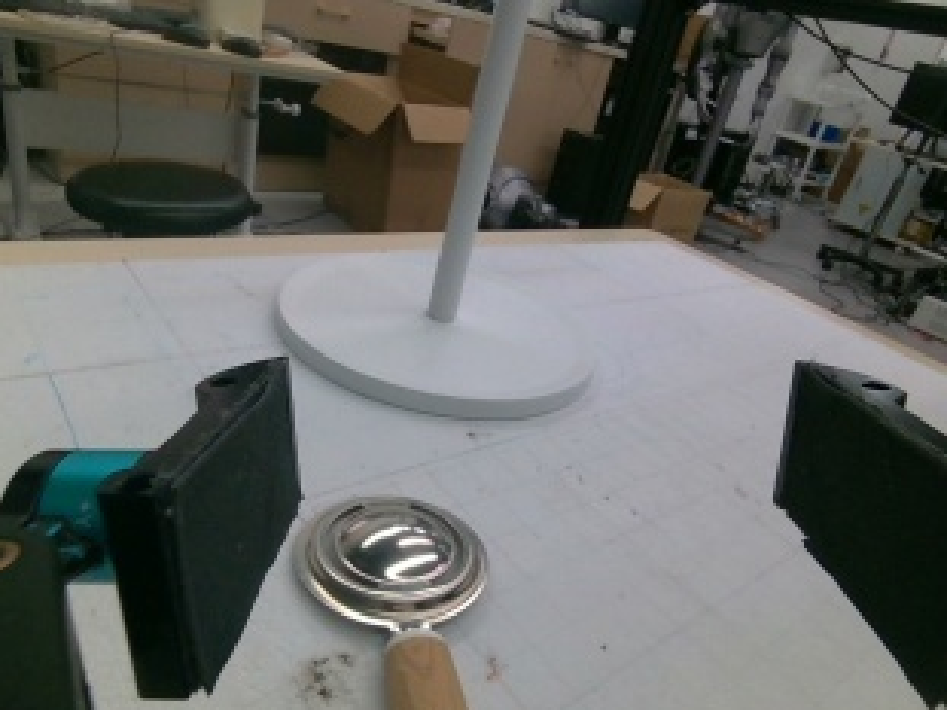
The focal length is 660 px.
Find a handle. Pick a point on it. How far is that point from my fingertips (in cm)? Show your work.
Where the fingertips would meet: at (531, 409), depth: about 11.4 cm
Handle: at (424, 684), depth: about 19.4 cm
Forward = object depth - fingertip depth = 19.4 - 11.4 = 8.0 cm
Right of the fingertips: about -2.4 cm
Down from the fingertips: about 8.6 cm
Total distance = sqrt(forward^2 + right^2 + down^2) = sqrt(8.0^2 + (-2.4)^2 + 8.6^2) = 12.0 cm
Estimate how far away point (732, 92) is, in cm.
338.9
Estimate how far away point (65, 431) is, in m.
0.28
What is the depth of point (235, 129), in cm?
195.2
